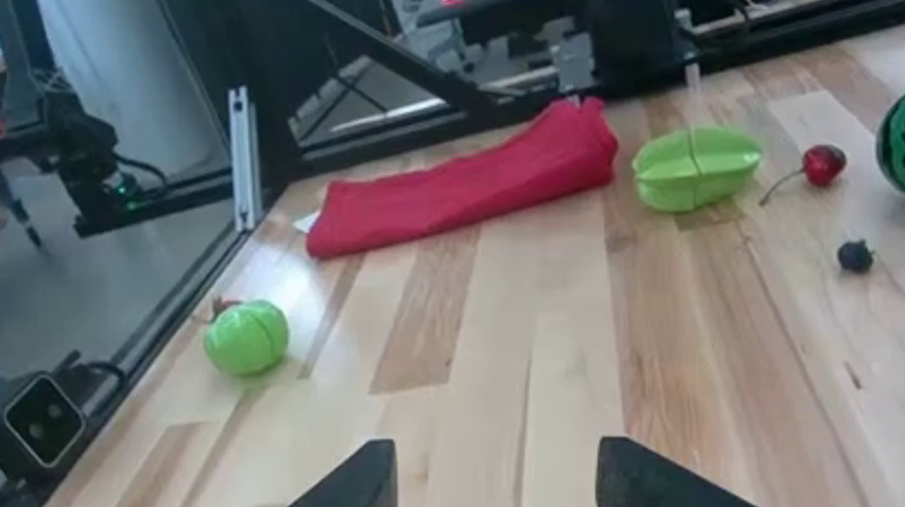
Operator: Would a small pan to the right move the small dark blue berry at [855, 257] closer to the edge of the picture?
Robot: no
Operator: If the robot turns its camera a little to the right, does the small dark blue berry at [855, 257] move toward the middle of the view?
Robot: yes
